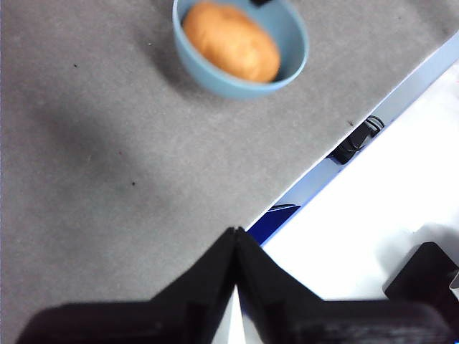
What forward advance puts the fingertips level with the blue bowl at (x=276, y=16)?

0.280 m

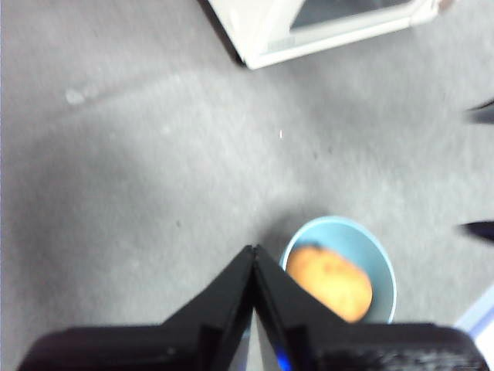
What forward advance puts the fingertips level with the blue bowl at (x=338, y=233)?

0.220 m

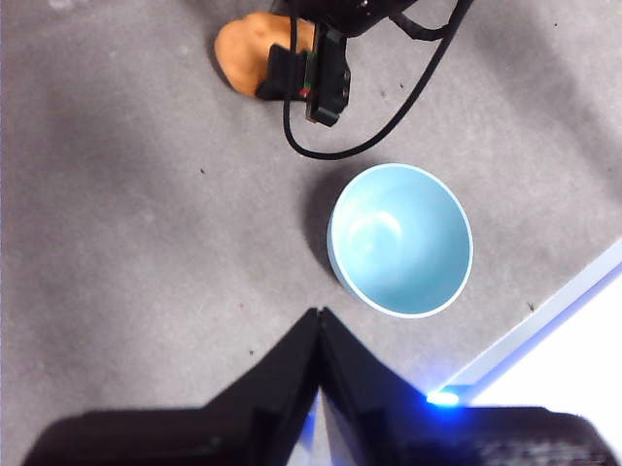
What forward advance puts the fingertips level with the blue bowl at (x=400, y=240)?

0.255 m

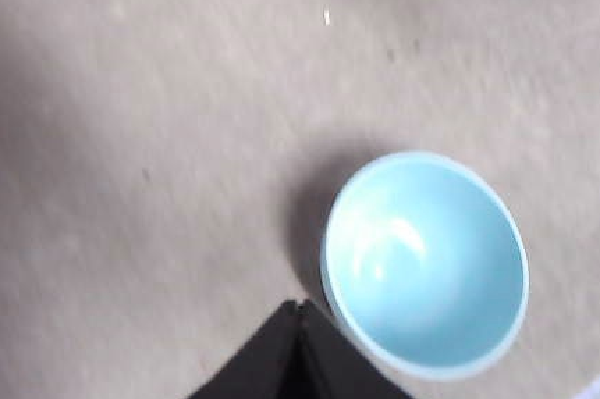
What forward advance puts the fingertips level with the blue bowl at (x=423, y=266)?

0.246 m

